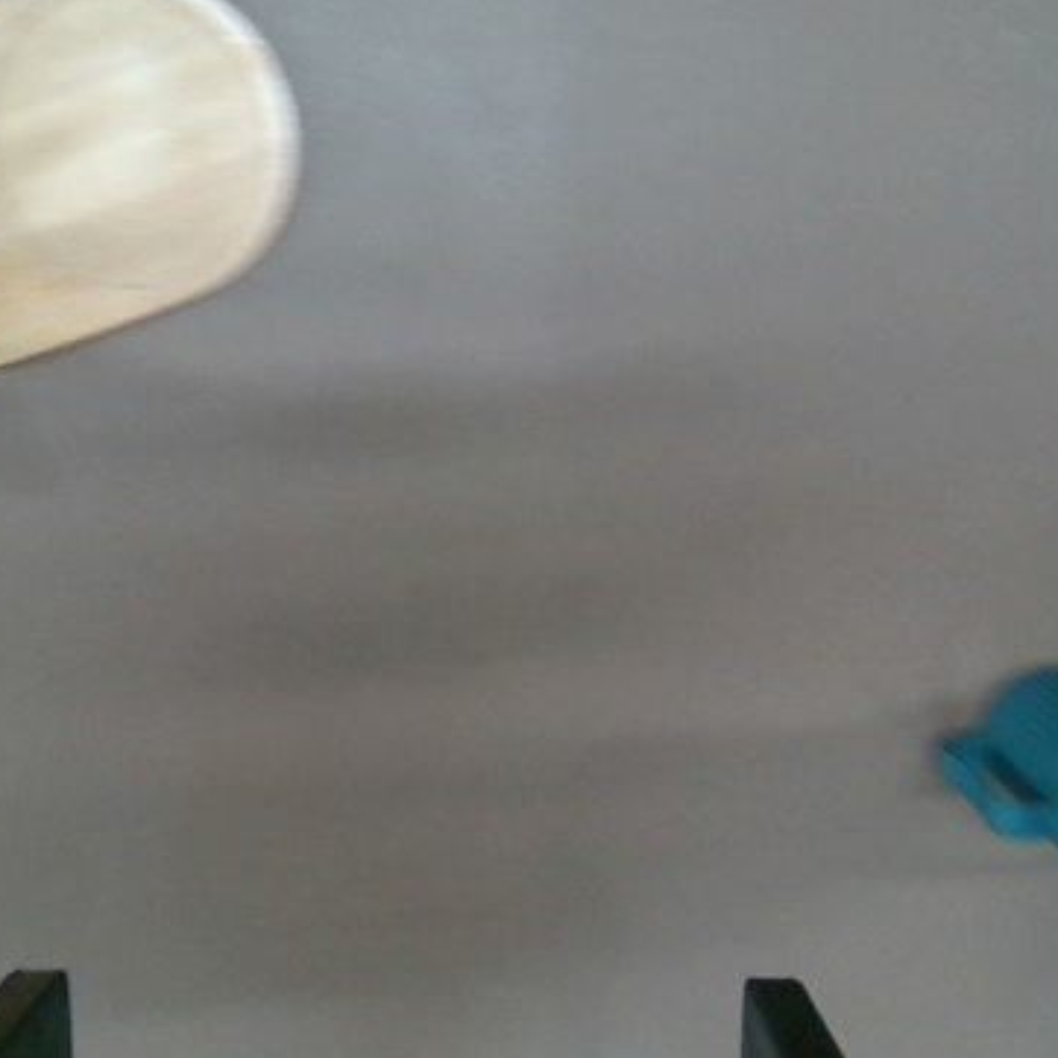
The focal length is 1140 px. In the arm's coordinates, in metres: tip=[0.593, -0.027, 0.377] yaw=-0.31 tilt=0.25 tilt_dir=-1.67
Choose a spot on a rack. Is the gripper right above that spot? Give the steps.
Rack: at (36, 156)
Where the gripper would land: (413, 430)
Error right in the picture ≈ -0.152 m
Error up in the picture ≈ 0.124 m
Picture right, in the arm's axes = (cos(yaw), sin(yaw)) = (cos(-0.31), sin(-0.31)) = (0.952, -0.305)
Picture up, in the arm's axes = (-sin(yaw), cos(yaw)) = (0.305, 0.952)
Move = error right × picture right + error up × picture up = -0.152 × (0.952, -0.305) + 0.124 × (0.305, 0.952) = (-0.107, 0.164) m
New position = tip + move = (0.593, -0.027) + (-0.107, 0.164) = (0.486, 0.137) m
Length of the move = √((-0.107)² + 0.164²) = 0.196 m
Lined up (within 0.02 m)? 0.196 ≥ 0.02, so no
